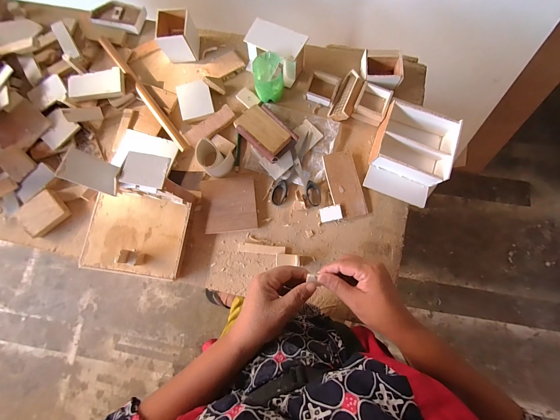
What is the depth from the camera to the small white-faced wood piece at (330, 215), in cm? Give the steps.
Edge pixels: (319, 216), (342, 211)
Physical size across the line of sight ≈ 4.3 cm
Size in the image = √((342 − 319)² + (216 − 211)²) = 24 px
Focal length ≈ 250 px
Distance = focal length × physical size ÷ size in the image = 250 × 4.3 ÷ 24 = 44.8 cm
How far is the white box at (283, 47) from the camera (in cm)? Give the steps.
Edge pixels: (243, 41), (303, 63)
Physical size across the line of sight ≈ 12.8 cm
Size in the image = √((303 − 243)² + (63 − 41)²) = 64 px
Distance = focal length × physical size ÷ size in the image = 250 × 12.8 ÷ 64 = 50.0 cm
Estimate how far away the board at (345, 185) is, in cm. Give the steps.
Edge pixels: (334, 152), (353, 218)
Physical size across the line of sight ≈ 13.0 cm
Size in the image = √((353 − 334)² + (218 − 152)²) = 69 px
Distance = focal length × physical size ÷ size in the image = 250 × 13.0 ÷ 69 = 47.1 cm
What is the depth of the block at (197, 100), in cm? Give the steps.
Edge pixels: (190, 82), (199, 120)
Physical size across the line of sight ≈ 8.0 cm
Size in the image = √((199 − 190)² + (120 − 82)²) = 39 px
Distance = focal length × physical size ÷ size in the image = 250 × 8.0 ÷ 39 = 51.3 cm
